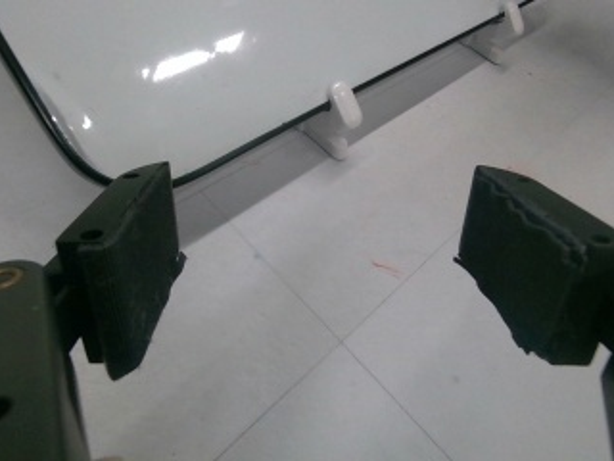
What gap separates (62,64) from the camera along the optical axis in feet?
0.438

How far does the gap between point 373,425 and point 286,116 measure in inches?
5.09

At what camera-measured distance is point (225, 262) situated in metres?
0.175

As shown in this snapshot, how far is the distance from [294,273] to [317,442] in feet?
0.215

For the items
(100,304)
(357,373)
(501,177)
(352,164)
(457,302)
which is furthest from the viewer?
(352,164)

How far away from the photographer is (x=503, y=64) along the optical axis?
0.312 metres

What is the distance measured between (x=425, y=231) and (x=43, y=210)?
173 mm

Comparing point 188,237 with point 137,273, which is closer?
point 137,273

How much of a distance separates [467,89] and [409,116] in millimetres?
60

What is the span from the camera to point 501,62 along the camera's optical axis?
1.019 ft

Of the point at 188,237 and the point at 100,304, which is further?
the point at 188,237

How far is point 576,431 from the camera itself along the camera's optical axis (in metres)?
0.163

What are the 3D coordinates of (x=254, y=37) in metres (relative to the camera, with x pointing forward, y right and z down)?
(0.174, -0.022, -0.081)

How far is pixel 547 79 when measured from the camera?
313mm

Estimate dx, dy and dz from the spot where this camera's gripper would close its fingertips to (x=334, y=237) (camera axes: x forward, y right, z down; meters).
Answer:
(0.085, 0.011, 0.008)

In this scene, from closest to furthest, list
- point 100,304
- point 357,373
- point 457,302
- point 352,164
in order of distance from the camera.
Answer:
point 100,304 < point 357,373 < point 457,302 < point 352,164

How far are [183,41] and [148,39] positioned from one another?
0.013m

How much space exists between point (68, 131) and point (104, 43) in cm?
3.4

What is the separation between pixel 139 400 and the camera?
0.139 metres

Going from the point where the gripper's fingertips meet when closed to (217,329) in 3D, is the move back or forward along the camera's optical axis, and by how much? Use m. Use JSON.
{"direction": "forward", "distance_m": 0.050}

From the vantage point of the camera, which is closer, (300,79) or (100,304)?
(100,304)

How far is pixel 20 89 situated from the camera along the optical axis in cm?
12.7

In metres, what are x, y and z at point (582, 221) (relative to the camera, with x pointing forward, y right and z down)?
(0.081, 0.053, -0.002)

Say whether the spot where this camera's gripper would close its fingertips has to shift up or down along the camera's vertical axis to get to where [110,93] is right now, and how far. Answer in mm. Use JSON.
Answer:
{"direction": "up", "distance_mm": 43}

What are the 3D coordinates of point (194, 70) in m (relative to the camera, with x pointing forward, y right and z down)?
(0.160, -0.043, -0.062)

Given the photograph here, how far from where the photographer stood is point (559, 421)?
16.4 centimetres

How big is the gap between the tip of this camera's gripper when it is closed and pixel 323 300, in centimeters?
7.4
